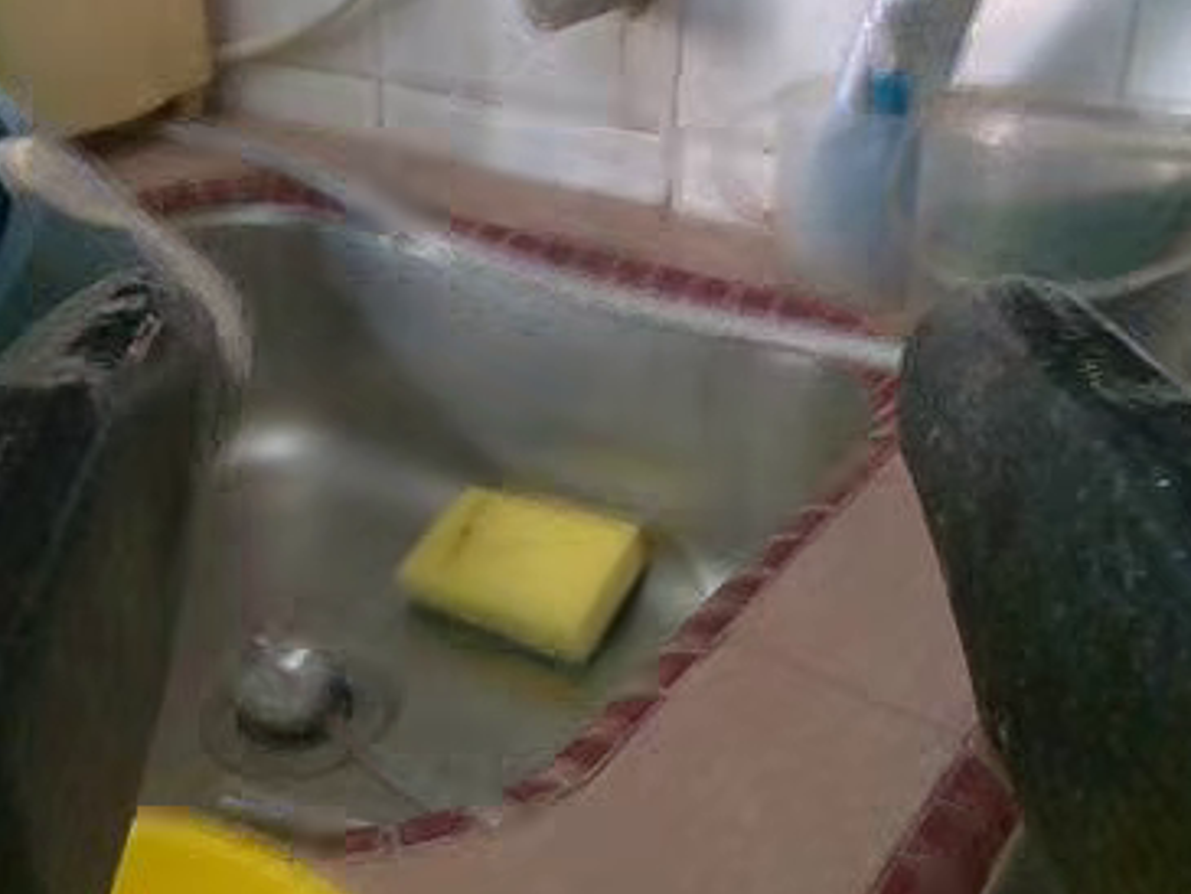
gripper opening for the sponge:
0.070m
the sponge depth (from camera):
0.589m
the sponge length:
0.102m
